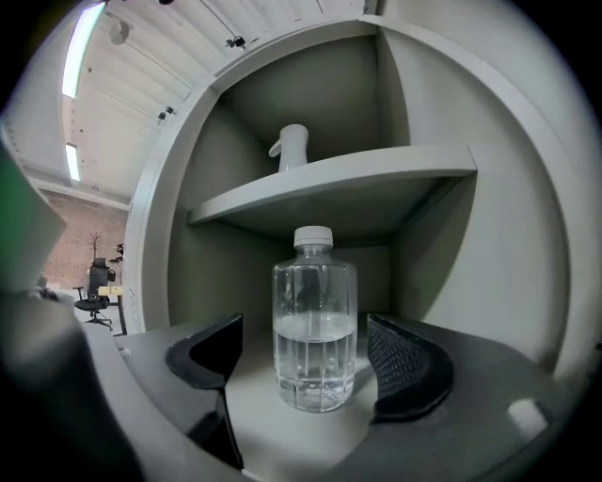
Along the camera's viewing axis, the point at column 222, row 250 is 206 mm out.
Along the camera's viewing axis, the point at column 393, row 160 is 71 mm out.
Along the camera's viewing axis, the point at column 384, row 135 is 234 mm out.
